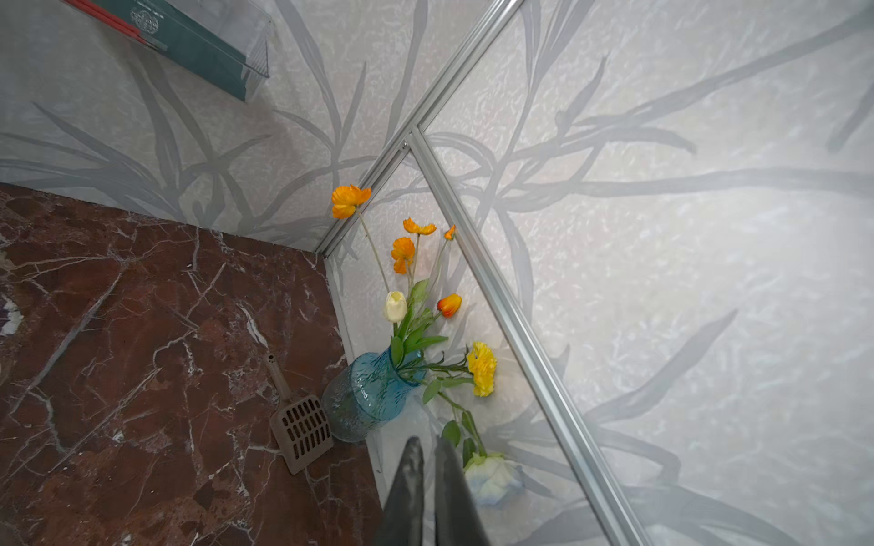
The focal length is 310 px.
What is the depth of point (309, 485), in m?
0.499
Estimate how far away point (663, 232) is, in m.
0.370
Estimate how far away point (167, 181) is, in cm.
58.4
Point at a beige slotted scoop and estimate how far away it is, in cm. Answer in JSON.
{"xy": [298, 422], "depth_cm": 51.9}
